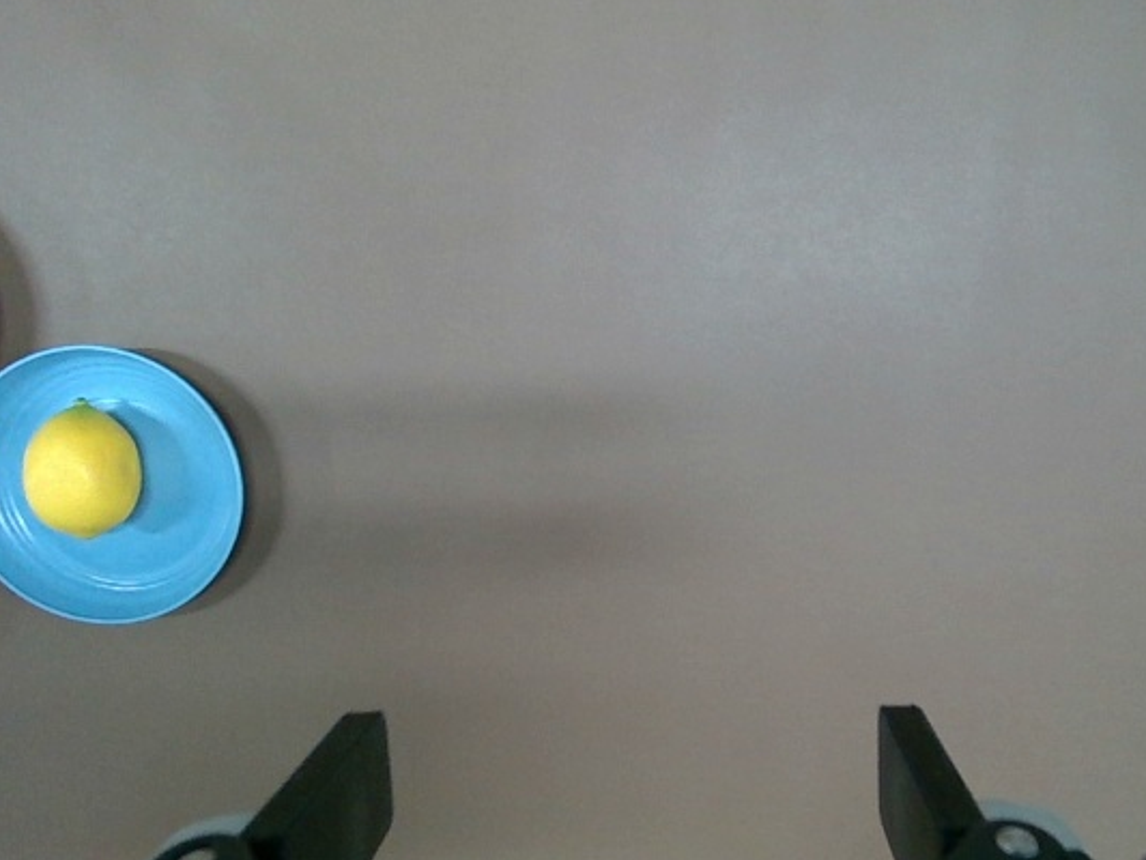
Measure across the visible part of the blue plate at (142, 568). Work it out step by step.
True size: about 19.5 cm
Edge pixels: (121, 351), (121, 622)
Size in pixels = 622 - 351 = 271 px
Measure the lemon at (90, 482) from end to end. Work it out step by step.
True size: about 7.7 cm
Edge pixels: (38, 430), (126, 518)
Size in pixels = sqrt((126 - 38)^2 + (518 - 430)^2) = 124 px
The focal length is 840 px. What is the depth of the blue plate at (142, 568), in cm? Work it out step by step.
Depth = focal length * true size / size in pixels = 840 * 19.5 / 271 = 60.4 cm
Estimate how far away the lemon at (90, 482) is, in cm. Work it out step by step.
Depth = focal length * true size / size in pixels = 840 * 7.7 / 124 = 52.2 cm
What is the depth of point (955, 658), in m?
0.63
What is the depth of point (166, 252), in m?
0.58
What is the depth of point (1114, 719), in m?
0.64
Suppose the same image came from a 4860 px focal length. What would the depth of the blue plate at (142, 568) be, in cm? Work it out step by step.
Depth = focal length * true size / size in pixels = 4860 * 19.5 / 271 = 349.7 cm
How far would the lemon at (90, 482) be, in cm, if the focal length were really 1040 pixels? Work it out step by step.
Depth = focal length * true size / size in pixels = 1040 * 7.7 / 124 = 64.6 cm
